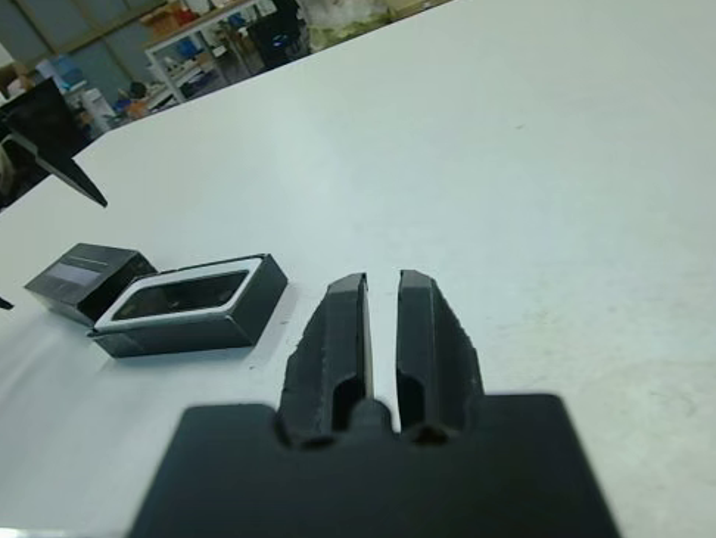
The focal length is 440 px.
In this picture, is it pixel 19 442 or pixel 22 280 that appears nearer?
pixel 19 442

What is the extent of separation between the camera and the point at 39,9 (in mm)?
3171

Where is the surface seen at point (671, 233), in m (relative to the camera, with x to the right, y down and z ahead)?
(0.121, -0.014, 0.163)

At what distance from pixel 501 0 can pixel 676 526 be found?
20.66 inches

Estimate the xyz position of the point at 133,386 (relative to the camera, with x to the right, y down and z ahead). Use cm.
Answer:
(-11.7, 6.2, 23.1)

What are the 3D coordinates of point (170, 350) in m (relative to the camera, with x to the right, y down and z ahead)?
(-0.100, 0.044, 0.238)

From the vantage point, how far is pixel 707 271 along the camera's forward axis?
14.4 centimetres

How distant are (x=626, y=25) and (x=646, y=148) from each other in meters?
0.17

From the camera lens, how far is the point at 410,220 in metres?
0.24

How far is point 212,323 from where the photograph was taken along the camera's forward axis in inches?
8.35

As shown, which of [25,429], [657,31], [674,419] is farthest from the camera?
[657,31]

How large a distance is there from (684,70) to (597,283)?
0.566 feet

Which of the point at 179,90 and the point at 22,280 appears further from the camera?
the point at 179,90

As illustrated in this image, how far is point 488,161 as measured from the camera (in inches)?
10.01

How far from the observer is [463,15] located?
19.40 inches

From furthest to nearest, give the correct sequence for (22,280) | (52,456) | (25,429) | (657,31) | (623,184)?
(22,280)
(657,31)
(25,429)
(52,456)
(623,184)

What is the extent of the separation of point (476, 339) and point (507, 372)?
0.064 feet

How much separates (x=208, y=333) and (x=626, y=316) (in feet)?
0.60

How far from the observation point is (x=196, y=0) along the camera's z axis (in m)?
2.73

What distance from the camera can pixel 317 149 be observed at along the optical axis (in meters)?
0.38

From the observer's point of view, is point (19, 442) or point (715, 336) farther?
point (19, 442)

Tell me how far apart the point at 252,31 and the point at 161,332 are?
3.19 meters

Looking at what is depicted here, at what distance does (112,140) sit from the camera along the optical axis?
30.78 inches
